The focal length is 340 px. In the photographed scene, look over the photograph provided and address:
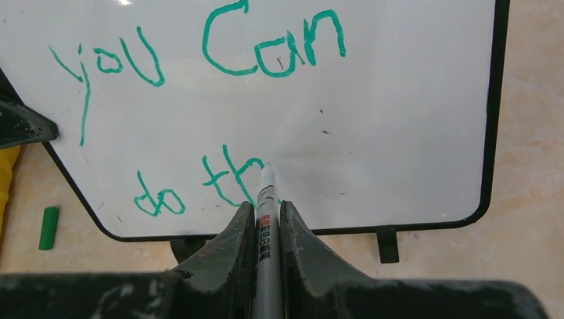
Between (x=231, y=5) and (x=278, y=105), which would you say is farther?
(x=278, y=105)

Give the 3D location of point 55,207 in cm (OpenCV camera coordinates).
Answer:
(-23.2, 4.9, 34.0)

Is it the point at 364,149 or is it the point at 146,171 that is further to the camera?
the point at 146,171

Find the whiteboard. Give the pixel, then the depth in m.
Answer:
[401,89], 0.182 m

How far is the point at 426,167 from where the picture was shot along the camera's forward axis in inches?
8.06

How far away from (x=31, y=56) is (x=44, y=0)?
4.1 centimetres

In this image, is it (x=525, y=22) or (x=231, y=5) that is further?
(x=525, y=22)

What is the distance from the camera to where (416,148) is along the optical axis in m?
0.199

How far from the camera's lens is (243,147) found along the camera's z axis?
218 mm

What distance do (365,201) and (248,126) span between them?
0.092 m

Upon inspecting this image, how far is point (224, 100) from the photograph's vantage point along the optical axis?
0.661 feet

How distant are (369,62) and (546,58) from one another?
0.213 metres

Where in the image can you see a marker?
[267, 261]

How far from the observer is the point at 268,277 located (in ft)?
0.288

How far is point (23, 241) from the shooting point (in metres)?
0.343

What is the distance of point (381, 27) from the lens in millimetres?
166

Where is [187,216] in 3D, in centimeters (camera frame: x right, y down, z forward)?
(-7.3, 4.5, 26.1)

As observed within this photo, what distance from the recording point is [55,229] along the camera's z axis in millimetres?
338

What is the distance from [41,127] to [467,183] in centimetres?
28.4
